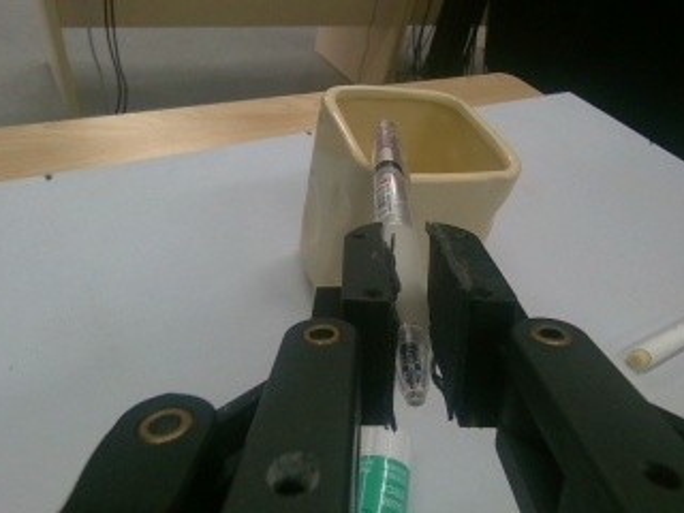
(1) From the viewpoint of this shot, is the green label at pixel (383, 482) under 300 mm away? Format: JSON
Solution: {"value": true}
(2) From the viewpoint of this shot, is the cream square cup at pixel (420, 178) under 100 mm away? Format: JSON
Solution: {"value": false}
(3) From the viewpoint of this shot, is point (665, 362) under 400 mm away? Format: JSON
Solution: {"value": true}
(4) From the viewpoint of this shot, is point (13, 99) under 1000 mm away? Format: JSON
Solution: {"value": false}
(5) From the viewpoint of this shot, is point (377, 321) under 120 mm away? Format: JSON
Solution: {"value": true}
